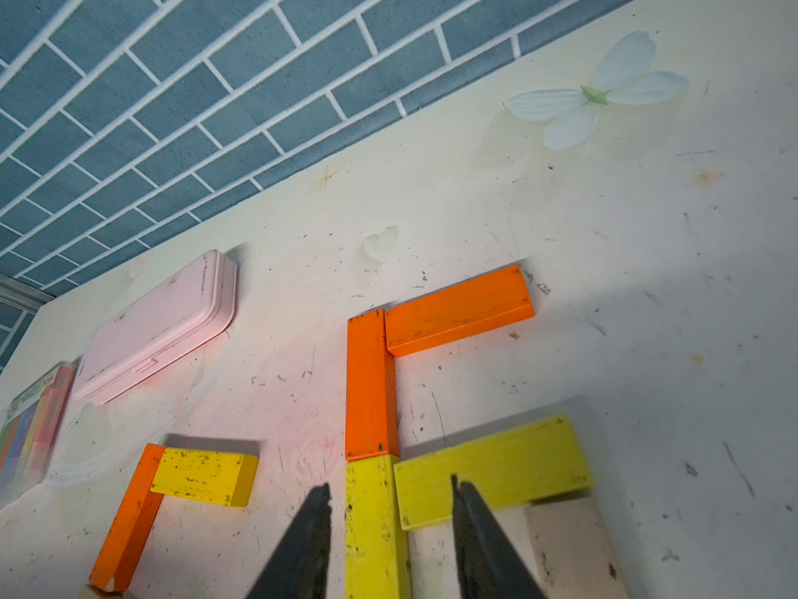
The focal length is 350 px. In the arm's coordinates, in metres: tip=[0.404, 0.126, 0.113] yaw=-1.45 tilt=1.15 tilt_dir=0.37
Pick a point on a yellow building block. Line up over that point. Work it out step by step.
Yellow building block: at (521, 464)
Spot straight below the gripper: (485, 531)
Offset right in the image ≈ 0.024 m
Offset up in the image ≈ 0.022 m
Image right, in the arm's axes = (cos(yaw), sin(yaw)) = (cos(-1.45), sin(-1.45)) = (0.121, -0.993)
Image up, in the arm's axes = (-sin(yaw), cos(yaw)) = (0.993, 0.121)
Move = offset right × image right + offset up × image up = 0.024 × (0.121, -0.993) + 0.022 × (0.993, 0.121) = (0.025, -0.021) m
New position = tip + move = (0.404, 0.126) + (0.025, -0.021) = (0.429, 0.105) m
Distance to move = √(0.025² + (-0.021)²) = 0.033 m
Already lined up (within 0.02 m)? 0.033 ≥ 0.02, so no
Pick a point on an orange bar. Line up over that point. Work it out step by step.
Orange bar: at (483, 303)
Spot straight below the gripper: (485, 531)
Offset right in the image ≈ 0.021 m
Offset up in the image ≈ 0.104 m
Image right, in the arm's axes = (cos(yaw), sin(yaw)) = (cos(-1.45), sin(-1.45)) = (0.121, -0.993)
Image up, in the arm's axes = (-sin(yaw), cos(yaw)) = (0.993, 0.121)
Move = offset right × image right + offset up × image up = 0.021 × (0.121, -0.993) + 0.104 × (0.993, 0.121) = (0.106, -0.008) m
New position = tip + move = (0.404, 0.126) + (0.106, -0.008) = (0.510, 0.118) m
Distance to move = √(0.106² + (-0.008)²) = 0.106 m
Already lined up (within 0.02 m)? 0.106 ≥ 0.02, so no
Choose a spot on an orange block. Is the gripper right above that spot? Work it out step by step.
Orange block: at (111, 578)
Spot straight below the gripper: (485, 531)
Offset right in the image ≈ -0.261 m
Offset up in the image ≈ -0.021 m
Image right, in the arm's axes = (cos(yaw), sin(yaw)) = (cos(-1.45), sin(-1.45)) = (0.121, -0.993)
Image up, in the arm's axes = (-sin(yaw), cos(yaw)) = (0.993, 0.121)
Move = offset right × image right + offset up × image up = -0.261 × (0.121, -0.993) + (-0.021) × (0.993, 0.121) = (-0.052, 0.257) m
New position = tip + move = (0.404, 0.126) + (-0.052, 0.257) = (0.352, 0.383) m
Distance to move = √((-0.052)² + 0.257²) = 0.262 m
Lined up (within 0.02 m)? 0.262 ≥ 0.02, so no
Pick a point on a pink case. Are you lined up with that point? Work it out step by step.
Pink case: at (184, 312)
Spot straight below the gripper: (485, 531)
Offset right in the image ≈ -0.249 m
Offset up in the image ≈ 0.167 m
Image right, in the arm's axes = (cos(yaw), sin(yaw)) = (cos(-1.45), sin(-1.45)) = (0.121, -0.993)
Image up, in the arm's axes = (-sin(yaw), cos(yaw)) = (0.993, 0.121)
Move = offset right × image right + offset up × image up = -0.249 × (0.121, -0.993) + 0.167 × (0.993, 0.121) = (0.136, 0.267) m
New position = tip + move = (0.404, 0.126) + (0.136, 0.267) = (0.540, 0.393) m
Distance to move = √(0.136² + 0.267²) = 0.300 m
Lined up (within 0.02 m)? 0.300 ≥ 0.02, so no
